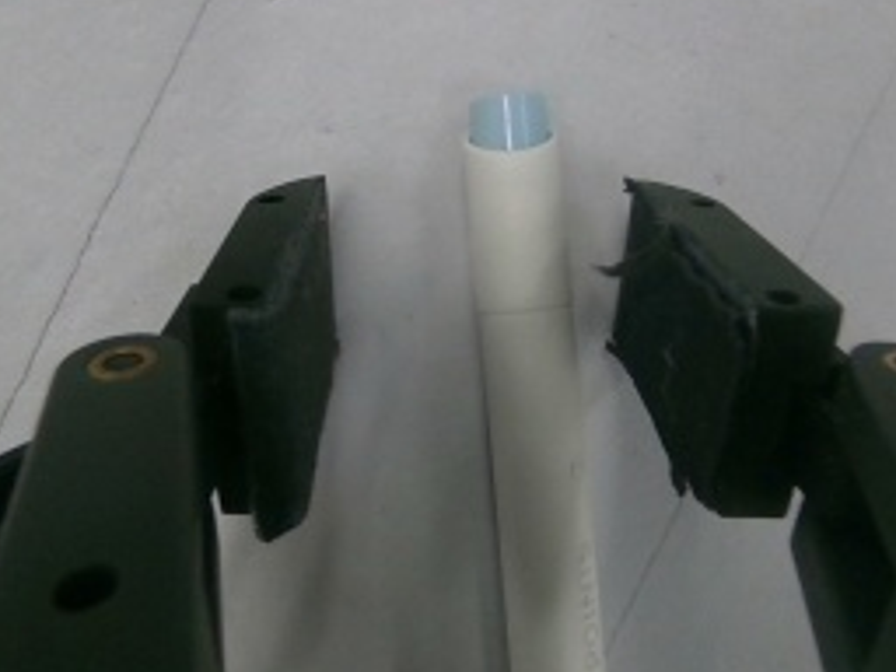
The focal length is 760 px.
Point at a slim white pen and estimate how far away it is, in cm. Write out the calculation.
Position in the image: (537, 421)
Edges: (488, 419), (582, 411)
Size in the image = √((582 − 488)² + (419 − 411)²) = 94 px
Actual size ≈ 1.3 cm
Depth = focal length × actual size ÷ size in the image = 760 × 1.3 ÷ 94 = 10.5 cm
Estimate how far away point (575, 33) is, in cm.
10.6
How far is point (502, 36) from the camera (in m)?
0.106
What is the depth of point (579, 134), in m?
0.107
